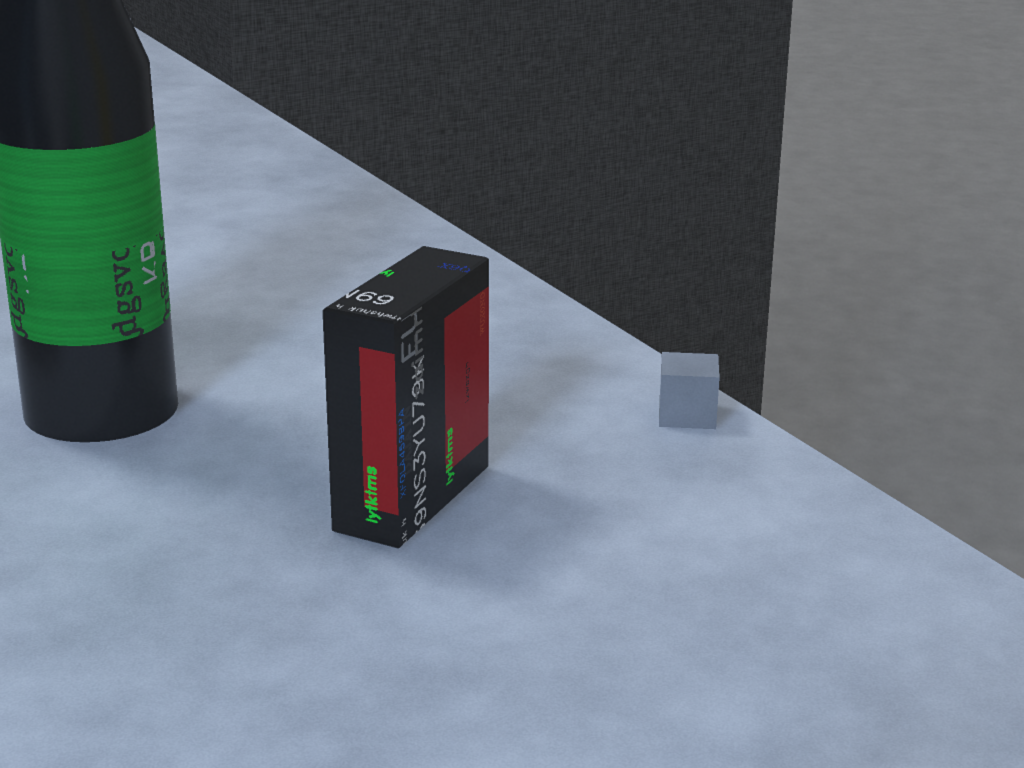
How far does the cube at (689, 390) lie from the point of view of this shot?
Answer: The photo places the cube at (689, 390) at a depth of 25.4 inches.
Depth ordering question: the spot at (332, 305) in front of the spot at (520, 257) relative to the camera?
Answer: Yes.
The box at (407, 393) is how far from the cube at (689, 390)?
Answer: The Euclidean distance from the cube at (689, 390) to the box at (407, 393) measures 5.6 inches.
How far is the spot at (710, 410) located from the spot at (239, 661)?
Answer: distance from the spot at (710, 410) to the spot at (239, 661) is roughly 8.9 inches
